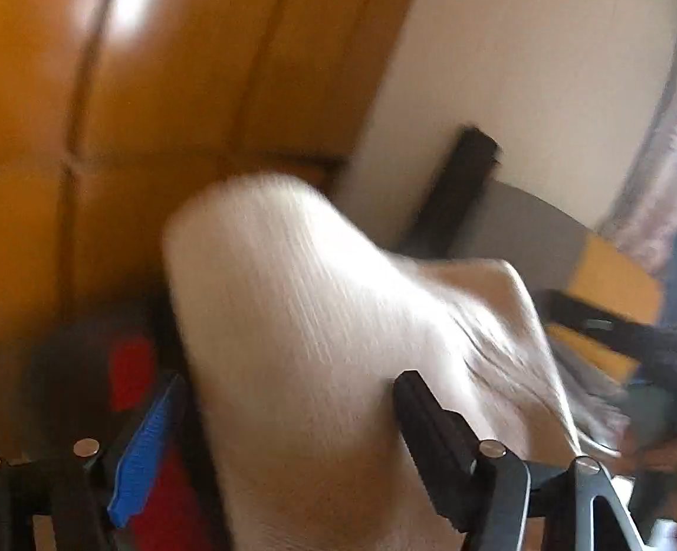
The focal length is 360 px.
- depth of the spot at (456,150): 45.0 inches
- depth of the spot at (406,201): 50.1 inches
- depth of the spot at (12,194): 12.3 inches
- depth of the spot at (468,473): 2.9 inches
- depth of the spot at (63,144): 13.8 inches
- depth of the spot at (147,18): 13.7 inches
